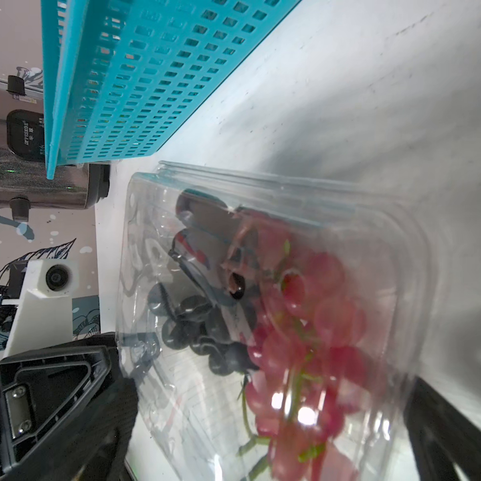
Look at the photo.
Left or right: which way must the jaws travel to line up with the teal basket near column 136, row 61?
Left
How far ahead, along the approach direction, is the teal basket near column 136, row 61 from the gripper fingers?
12.2 cm
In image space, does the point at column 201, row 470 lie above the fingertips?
No
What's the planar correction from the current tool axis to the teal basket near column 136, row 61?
Left 8.0 cm / up 10.4 cm
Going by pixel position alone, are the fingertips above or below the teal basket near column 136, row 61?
Below
